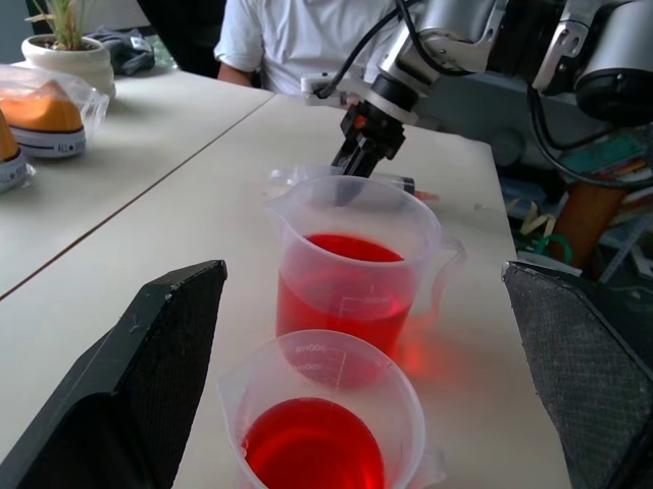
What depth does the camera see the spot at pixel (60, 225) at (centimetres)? Around 33.1 cm.
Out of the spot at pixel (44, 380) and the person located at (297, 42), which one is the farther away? The person located at (297, 42) is deeper.
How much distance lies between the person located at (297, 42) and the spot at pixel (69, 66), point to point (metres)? 0.520 m
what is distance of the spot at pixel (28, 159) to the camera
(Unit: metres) It's 0.405 m away.
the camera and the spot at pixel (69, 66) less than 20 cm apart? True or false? false
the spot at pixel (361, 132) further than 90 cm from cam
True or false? false
